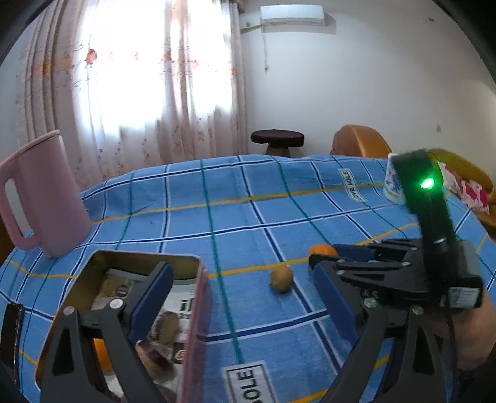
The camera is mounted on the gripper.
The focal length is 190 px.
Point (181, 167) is 5.7 cm above the tabletop.
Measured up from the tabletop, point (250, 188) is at 1.8 cm.
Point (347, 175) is 3.3 cm above the tabletop.
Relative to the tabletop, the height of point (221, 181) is 3.2 cm.
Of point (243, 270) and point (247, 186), point (243, 270) is lower.
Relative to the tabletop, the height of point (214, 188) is 2.2 cm.
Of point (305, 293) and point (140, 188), point (305, 293) is lower.
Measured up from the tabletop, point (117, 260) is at 2.9 cm.
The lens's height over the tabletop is 17.6 cm.
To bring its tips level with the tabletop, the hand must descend 7.6 cm.
